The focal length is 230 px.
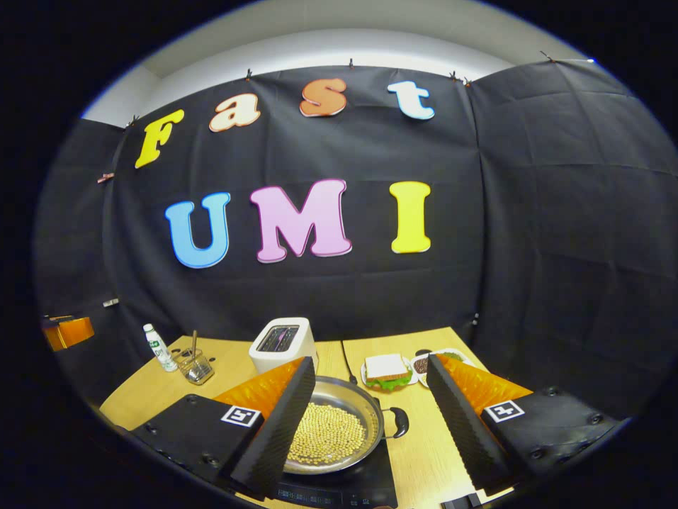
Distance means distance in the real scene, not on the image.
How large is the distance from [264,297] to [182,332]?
54.2cm

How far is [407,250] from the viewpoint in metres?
0.924

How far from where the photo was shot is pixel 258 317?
94.0 cm

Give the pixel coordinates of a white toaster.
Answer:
(280,343)

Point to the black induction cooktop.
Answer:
[346,490]

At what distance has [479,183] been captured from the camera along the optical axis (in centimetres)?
89.9

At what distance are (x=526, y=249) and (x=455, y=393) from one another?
37.25 inches

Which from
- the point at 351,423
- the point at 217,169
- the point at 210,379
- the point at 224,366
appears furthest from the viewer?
the point at 217,169

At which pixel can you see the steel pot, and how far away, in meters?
[358,395], 0.364 meters

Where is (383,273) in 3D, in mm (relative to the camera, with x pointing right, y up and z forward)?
(182, -91, 929)

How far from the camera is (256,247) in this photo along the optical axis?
90.4 cm

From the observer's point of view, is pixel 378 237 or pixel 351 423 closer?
pixel 351 423

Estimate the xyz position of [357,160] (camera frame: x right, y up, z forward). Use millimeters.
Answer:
(65, 438, 874)

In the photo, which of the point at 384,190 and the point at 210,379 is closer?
the point at 210,379

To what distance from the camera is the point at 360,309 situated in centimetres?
94.6

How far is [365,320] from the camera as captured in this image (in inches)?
37.54

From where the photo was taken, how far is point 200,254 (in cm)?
87.6

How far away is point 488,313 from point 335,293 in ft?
2.424

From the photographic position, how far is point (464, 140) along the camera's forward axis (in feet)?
2.868

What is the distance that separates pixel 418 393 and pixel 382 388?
0.092m
